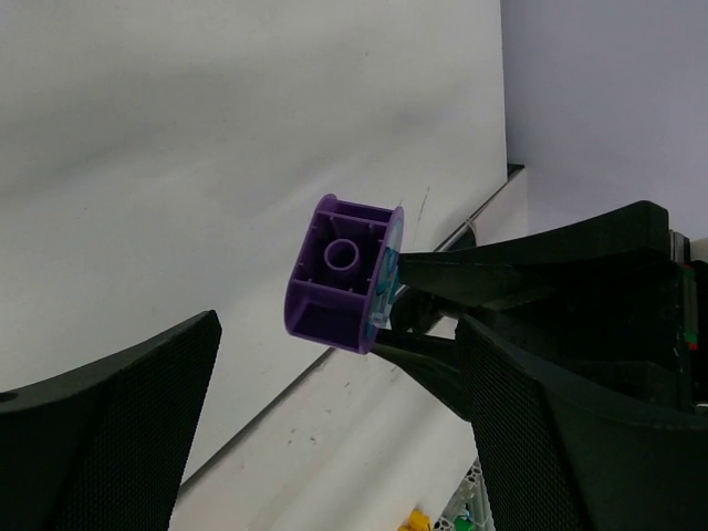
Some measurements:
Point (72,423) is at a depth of 2.9 inches.
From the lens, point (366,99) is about 16.0 inches away.
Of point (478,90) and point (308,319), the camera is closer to point (308,319).
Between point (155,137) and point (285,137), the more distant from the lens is point (285,137).
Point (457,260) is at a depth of 7.6 inches.
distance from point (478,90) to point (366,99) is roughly 8.8 inches
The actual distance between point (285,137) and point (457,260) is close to 8.3 inches.
